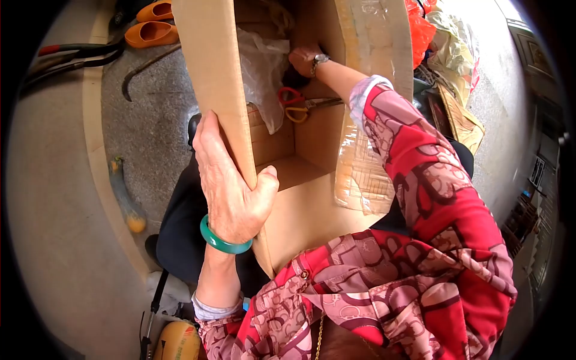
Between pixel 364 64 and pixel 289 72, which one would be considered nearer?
pixel 364 64

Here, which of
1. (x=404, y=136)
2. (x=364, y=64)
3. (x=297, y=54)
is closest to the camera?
(x=404, y=136)

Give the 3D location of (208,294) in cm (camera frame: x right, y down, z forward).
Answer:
(-11.6, 16.7, 21.1)

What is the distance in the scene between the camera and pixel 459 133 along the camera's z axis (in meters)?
0.360

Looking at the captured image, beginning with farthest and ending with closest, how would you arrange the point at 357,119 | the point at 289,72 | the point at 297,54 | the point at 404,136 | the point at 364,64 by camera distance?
the point at 289,72, the point at 297,54, the point at 364,64, the point at 357,119, the point at 404,136

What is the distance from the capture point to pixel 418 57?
0.320 m

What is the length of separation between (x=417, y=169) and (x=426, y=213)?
0.138 feet

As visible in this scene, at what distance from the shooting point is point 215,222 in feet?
0.581

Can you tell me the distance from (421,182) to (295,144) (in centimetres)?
50.6

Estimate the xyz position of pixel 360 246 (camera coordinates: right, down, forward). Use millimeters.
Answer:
(78, 73, 183)

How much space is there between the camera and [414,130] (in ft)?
0.492

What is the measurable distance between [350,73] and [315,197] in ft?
0.725

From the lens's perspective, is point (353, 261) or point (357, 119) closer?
point (353, 261)

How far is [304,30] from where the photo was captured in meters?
0.376

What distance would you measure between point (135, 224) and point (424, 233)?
958 mm

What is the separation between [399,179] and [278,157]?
1.535ft

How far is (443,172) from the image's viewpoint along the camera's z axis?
0.124m

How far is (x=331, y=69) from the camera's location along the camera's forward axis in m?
0.266

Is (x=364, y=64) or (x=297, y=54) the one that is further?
(x=297, y=54)

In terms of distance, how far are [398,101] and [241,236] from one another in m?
0.231

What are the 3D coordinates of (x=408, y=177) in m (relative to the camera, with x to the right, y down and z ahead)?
(0.116, -0.002, 0.153)

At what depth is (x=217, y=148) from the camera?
161 mm

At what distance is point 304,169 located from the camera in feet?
1.973
